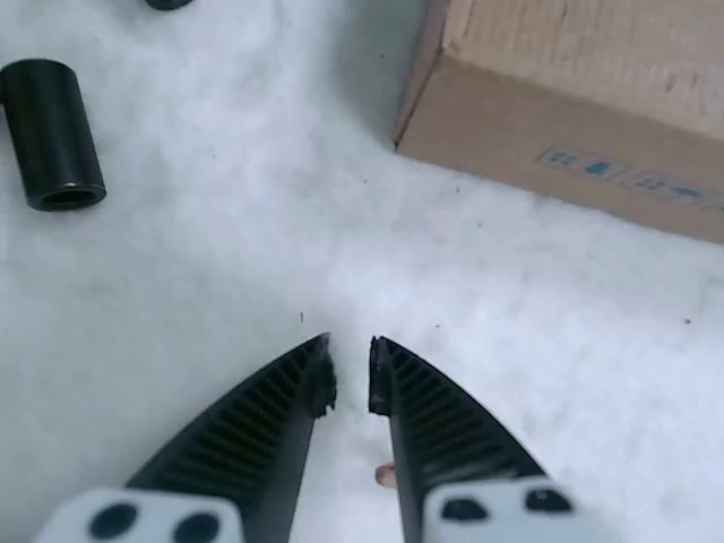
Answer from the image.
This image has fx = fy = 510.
<question>Who's closer to the camera, the spot at pixel (x=34, y=515) or the spot at pixel (x=225, y=437)?</question>
<answer>The spot at pixel (x=225, y=437).</answer>
<question>From the camera's point of view, is the spot at pixel (x=674, y=470) more than 30 cm away? Answer yes or no.</question>
<answer>No.</answer>
<question>What's the camera's distance to the spot at pixel (x=361, y=54) in centimetres?</question>
<answer>Around 16.0 cm.</answer>
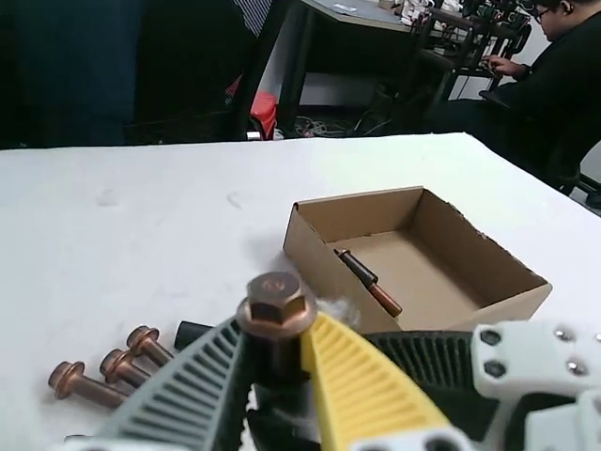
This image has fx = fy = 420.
<question>Who's closer to the camera, the spot at pixel (x=240, y=344) or the spot at pixel (x=278, y=21)?</question>
<answer>The spot at pixel (x=240, y=344).</answer>
<question>From the camera's point of view, is the spot at pixel (x=349, y=101) more than 120 cm away? Answer yes or no.</question>
<answer>Yes.</answer>
<question>What's the camera's distance to the spot at pixel (x=261, y=412) in centimetres?</question>
<answer>Around 12.7 cm.</answer>
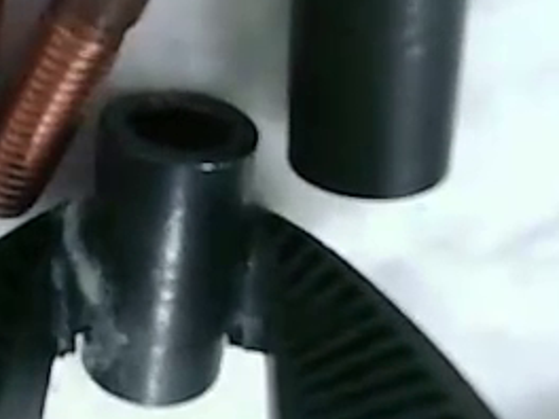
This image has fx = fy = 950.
<question>Who's closer to the camera, the spot at pixel (x=481, y=98) or the spot at pixel (x=536, y=352)?</question>
<answer>The spot at pixel (x=481, y=98).</answer>
<question>From the camera's point of view, is the spot at pixel (x=553, y=219) more than 20 cm away? Answer yes or no.</question>
<answer>No.</answer>
<question>What's the camera's distance to the spot at pixel (x=437, y=297) in centimetres?</question>
<answer>Around 13.8 cm.</answer>
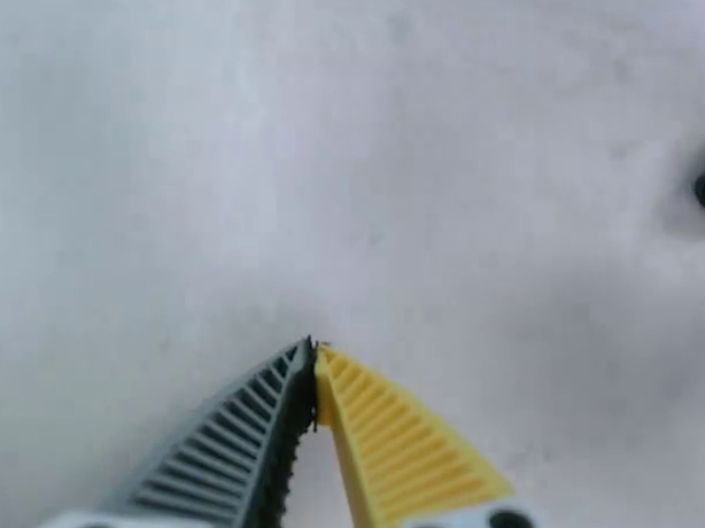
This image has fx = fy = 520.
<question>Who's closer to the camera, the spot at pixel (x=555, y=239) or the spot at pixel (x=482, y=487)?</question>
<answer>The spot at pixel (x=482, y=487).</answer>
<question>From the camera's point of view, is the spot at pixel (x=317, y=412) more than 20 cm away? Answer yes or no.</question>
<answer>No.</answer>
<question>What's the camera's distance to the spot at pixel (x=296, y=412) in centimetres?</question>
<answer>Around 11.0 cm.</answer>
